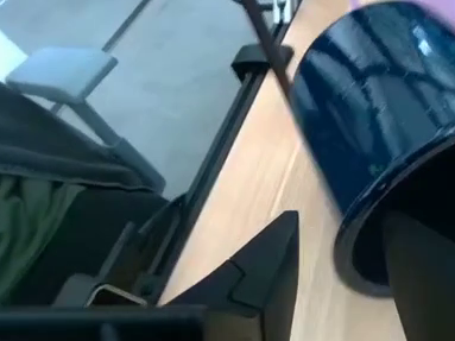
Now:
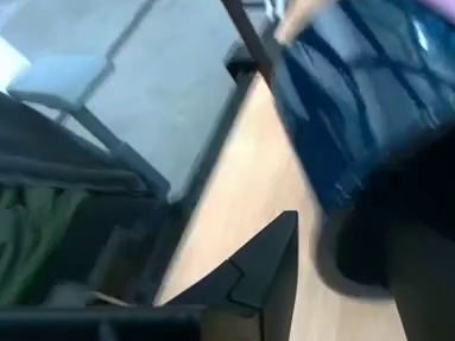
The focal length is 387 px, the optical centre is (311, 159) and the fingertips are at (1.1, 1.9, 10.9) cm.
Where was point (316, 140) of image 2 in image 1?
[331, 143]
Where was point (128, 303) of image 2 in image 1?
[136, 296]
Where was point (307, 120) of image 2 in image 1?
[321, 123]
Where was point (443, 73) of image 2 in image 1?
[454, 85]
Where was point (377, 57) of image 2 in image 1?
[389, 66]
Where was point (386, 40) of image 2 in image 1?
[399, 51]
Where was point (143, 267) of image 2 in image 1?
[151, 262]
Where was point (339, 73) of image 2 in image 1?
[351, 79]
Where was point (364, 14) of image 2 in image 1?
[376, 26]
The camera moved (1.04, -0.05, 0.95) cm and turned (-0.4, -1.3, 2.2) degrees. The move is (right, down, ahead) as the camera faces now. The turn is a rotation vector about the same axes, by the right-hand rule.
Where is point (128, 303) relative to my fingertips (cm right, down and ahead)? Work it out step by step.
In image 1: (136, 296)
Lens distortion: small
Without the rotation = (136, 296) rotated by (0.4, 1.3, -2.2) degrees = (152, 298)
Parallax in x = 152 - 128 = 24 px
Pixels from centre = 152 - 311 = -159 px
Depth = (focal length × move right - pixels from centre × move ahead) / parallax = (387 × 1.04 - (-159) × 0.95) / 24 = (402.48 - (-151.05)) / 24 = 553.53 / 24 = 23.1 cm
Right of the camera = (x - centre x) × depth / focal length = (128 - 311) × 23.1 / 387 = -10.9 cm
Down from the camera = (y - centre y) × depth / focal length = (303 - 159) × 23.1 / 387 = 8.6 cm
From the fingertips = (right, down, depth) - fingertips = (-10.9, 8.6, 23.1) - (1.1, 1.9, 10.9) = (-12.0, 6.7, 12.2) cm
Would closing now pinch that exact spot? no
